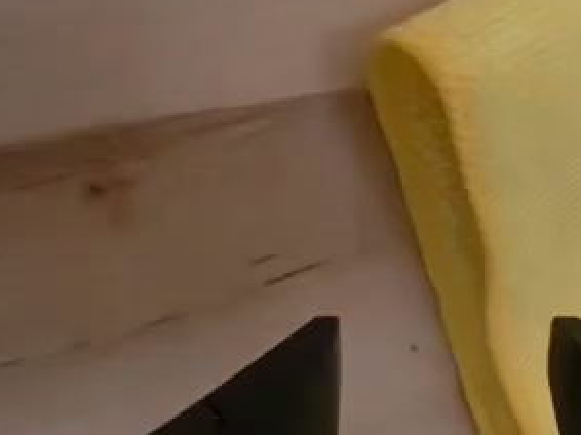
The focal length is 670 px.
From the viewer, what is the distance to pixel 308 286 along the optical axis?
0.128 meters

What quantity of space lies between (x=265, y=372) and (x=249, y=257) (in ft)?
0.140

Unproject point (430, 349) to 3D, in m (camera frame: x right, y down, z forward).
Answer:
(0.031, 0.029, 0.142)

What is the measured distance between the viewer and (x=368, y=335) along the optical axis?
0.445 ft

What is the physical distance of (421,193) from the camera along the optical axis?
5.01 inches

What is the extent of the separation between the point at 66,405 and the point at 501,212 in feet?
0.280

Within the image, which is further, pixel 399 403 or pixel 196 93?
pixel 399 403

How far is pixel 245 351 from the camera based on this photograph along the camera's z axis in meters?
0.127

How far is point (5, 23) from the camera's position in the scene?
103 millimetres

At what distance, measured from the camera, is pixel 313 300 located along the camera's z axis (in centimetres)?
13.0

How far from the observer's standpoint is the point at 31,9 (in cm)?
10.4

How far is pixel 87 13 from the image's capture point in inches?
4.18

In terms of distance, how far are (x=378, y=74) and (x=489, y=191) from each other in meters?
0.030

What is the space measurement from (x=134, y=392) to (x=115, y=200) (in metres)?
0.035

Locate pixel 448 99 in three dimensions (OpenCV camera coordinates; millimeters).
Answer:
(28, -21, 115)

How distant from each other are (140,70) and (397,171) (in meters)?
0.050

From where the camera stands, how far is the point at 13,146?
107 mm

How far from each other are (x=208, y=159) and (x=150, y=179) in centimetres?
1.0

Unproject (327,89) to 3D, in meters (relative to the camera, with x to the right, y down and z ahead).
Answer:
(0.007, -0.023, 0.121)

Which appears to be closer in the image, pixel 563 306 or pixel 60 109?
pixel 60 109
